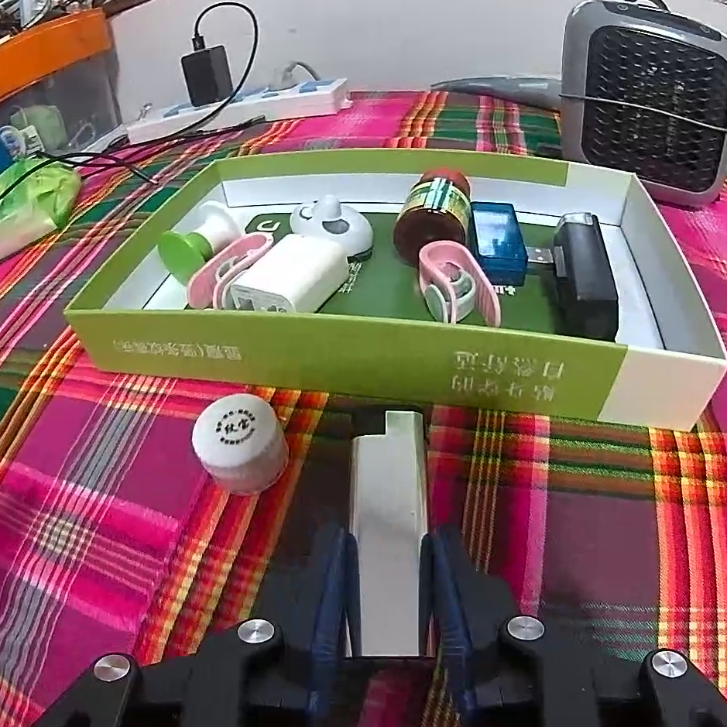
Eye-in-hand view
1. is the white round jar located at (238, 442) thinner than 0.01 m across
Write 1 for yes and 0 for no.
0
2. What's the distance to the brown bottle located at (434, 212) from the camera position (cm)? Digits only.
18.3
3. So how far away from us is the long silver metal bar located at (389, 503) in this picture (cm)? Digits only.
12.5
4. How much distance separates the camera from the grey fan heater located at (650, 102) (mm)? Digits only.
201
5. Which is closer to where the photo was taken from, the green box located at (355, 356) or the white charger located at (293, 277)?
green box
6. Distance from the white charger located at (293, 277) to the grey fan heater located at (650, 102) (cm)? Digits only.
23.4
